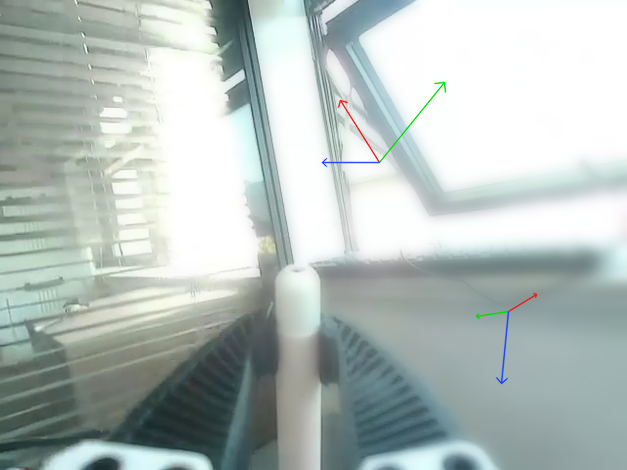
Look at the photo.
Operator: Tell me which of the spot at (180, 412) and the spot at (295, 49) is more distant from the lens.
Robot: the spot at (295, 49)
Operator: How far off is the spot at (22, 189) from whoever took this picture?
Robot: 63 centimeters
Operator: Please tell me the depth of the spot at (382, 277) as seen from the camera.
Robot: 69 centimeters
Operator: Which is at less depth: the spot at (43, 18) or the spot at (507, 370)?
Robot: the spot at (507, 370)
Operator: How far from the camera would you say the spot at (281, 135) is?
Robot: 89 centimeters
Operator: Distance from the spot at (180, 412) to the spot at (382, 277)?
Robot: 61 centimeters
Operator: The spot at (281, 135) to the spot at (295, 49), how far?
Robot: 19 centimeters
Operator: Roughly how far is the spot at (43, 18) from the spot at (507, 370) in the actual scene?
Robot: 82 centimeters
